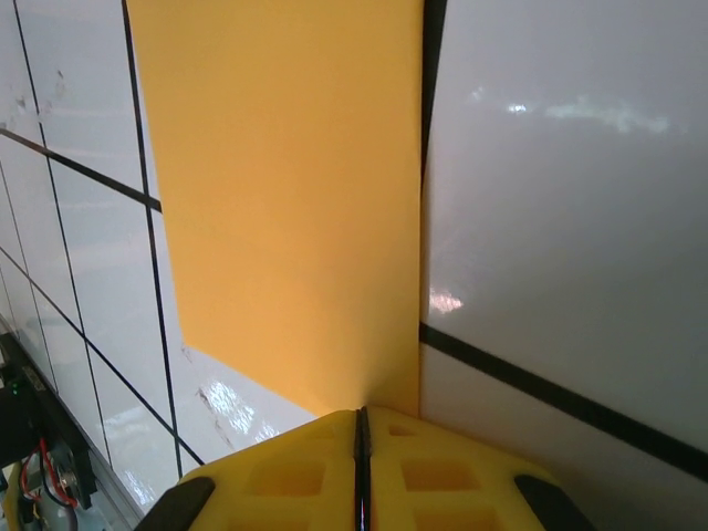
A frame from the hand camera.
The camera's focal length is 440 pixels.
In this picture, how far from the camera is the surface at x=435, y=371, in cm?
7.9 centimetres.
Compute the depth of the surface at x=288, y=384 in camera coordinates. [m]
0.112 metres.
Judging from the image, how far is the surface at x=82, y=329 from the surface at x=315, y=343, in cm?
19.9 centimetres.
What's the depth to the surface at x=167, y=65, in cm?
11.1 centimetres.
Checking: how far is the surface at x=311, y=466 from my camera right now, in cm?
7.0 centimetres.
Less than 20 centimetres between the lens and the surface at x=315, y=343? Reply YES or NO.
YES.
